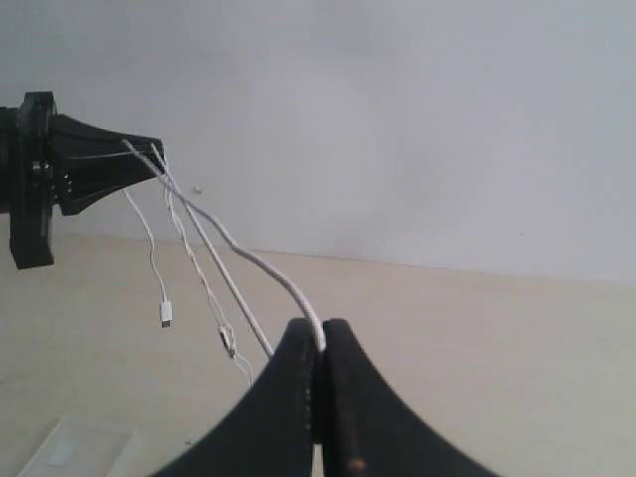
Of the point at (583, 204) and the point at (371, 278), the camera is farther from the point at (371, 278).
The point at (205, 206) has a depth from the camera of 89 centimeters.
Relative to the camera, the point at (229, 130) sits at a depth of 79 centimeters.
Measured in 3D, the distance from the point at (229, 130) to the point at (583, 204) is 54 centimeters.
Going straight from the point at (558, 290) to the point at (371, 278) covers 29 centimeters.
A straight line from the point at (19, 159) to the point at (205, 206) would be 59 centimeters long.
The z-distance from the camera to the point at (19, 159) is 30 centimeters.
